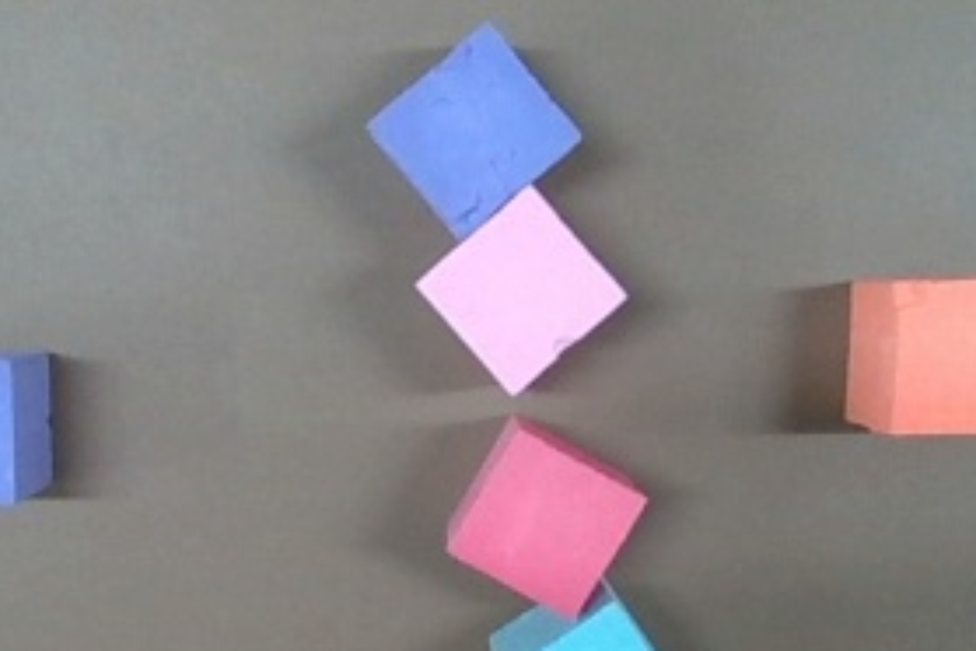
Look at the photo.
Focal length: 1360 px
- Taking image rows numbered from the top, is the row of the purple block near column 474, row 131 minus the row of the orange block near column 949, row 355 negative or positive? Return JSON.
- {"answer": "negative"}
- Of the pale pink block near column 522, row 288 or the orange block near column 949, row 355, which would a left-moving sweep hit last? Return JSON.
- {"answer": "the pale pink block"}
- Which is horizontally closer to the image's right edge, the purple block near column 474, row 131 or the orange block near column 949, row 355? Return JSON.
- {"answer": "the orange block"}
